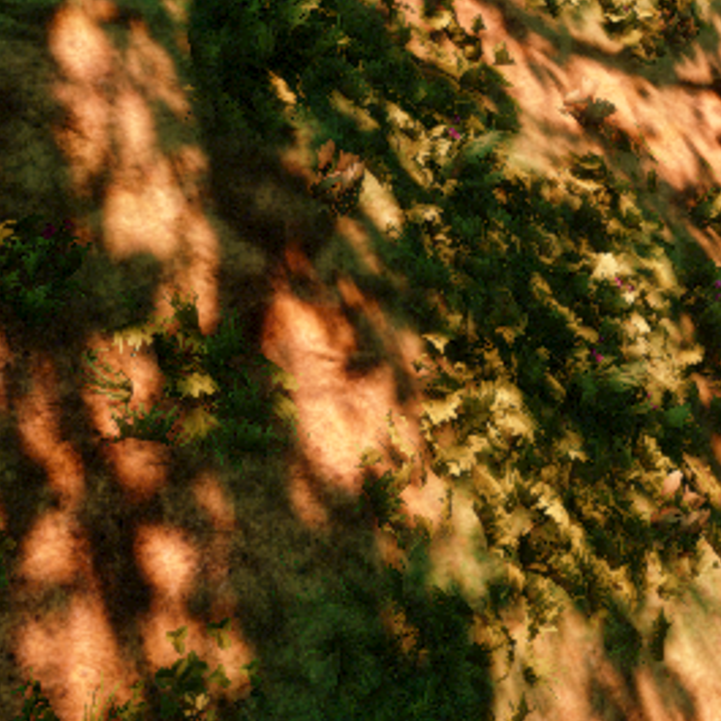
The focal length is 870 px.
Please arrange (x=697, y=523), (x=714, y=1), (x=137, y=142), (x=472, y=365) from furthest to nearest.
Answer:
1. (x=714, y=1)
2. (x=697, y=523)
3. (x=472, y=365)
4. (x=137, y=142)

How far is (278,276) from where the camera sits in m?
4.89

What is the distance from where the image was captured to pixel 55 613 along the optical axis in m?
3.67

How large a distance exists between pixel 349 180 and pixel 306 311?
91cm

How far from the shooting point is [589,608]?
17.4 ft

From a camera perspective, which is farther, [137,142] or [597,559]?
[597,559]

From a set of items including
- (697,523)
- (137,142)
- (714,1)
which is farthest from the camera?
(714,1)

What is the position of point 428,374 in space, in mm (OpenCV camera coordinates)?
(379, 50, 5253)

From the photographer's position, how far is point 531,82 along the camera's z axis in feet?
23.0

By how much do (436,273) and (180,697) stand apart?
9.41 feet

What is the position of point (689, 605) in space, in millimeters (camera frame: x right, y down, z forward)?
(1982, 1453, 5742)

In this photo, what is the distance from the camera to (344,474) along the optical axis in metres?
4.68

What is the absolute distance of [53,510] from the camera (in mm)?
3794

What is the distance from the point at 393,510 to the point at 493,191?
8.47 ft

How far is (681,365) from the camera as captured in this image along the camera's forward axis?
6623 mm

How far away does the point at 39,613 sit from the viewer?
3.64 m

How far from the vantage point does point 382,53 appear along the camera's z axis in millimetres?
6050

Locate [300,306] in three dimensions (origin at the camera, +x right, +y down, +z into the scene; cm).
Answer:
(-36, -33, 491)

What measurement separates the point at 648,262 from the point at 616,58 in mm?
2339

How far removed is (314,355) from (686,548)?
2818mm

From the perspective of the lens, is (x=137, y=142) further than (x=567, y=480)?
No

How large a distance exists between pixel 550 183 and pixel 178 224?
125 inches
